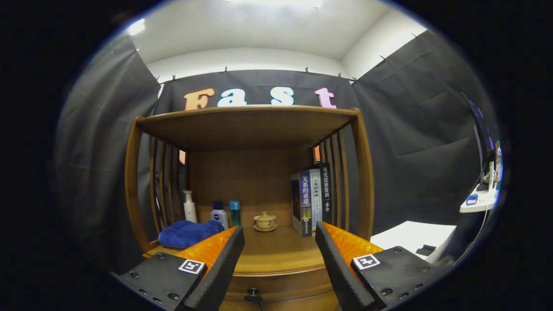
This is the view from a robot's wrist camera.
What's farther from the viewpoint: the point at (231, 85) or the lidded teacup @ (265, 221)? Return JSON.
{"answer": "point at (231, 85)"}

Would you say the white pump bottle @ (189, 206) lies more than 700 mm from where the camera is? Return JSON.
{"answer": false}

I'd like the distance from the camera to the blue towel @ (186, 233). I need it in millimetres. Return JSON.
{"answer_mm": 327}

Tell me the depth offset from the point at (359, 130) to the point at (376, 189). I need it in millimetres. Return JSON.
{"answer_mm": 698}

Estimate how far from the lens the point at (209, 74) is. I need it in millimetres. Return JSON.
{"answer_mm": 1220}

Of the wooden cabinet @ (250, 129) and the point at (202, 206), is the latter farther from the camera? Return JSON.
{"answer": true}

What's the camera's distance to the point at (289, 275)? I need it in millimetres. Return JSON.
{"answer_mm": 226}

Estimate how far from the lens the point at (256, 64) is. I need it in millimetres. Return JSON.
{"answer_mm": 1450}

